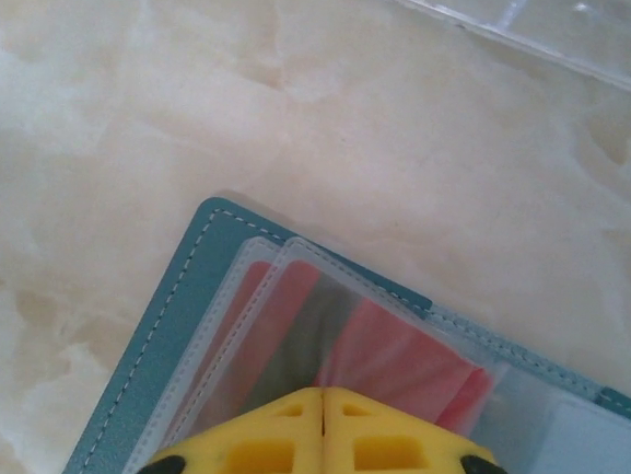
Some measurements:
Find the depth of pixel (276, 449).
~0.070 meters
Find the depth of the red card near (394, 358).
~0.097 meters
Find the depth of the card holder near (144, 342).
~0.098 meters
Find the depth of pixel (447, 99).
~0.104 meters
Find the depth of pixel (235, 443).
~0.069 meters
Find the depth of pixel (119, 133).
~0.101 meters
